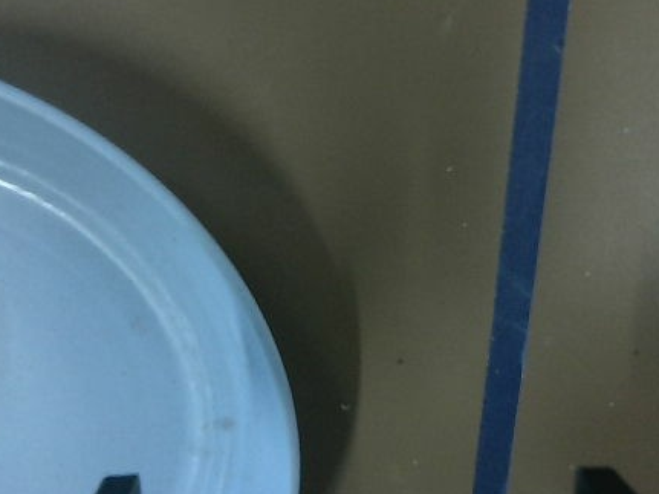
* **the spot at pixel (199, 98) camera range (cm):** 16.5
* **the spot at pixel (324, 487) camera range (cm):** 20.3
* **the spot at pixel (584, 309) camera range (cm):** 19.0
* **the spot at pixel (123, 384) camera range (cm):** 18.4
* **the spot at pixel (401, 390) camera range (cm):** 19.4
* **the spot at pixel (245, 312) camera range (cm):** 16.0
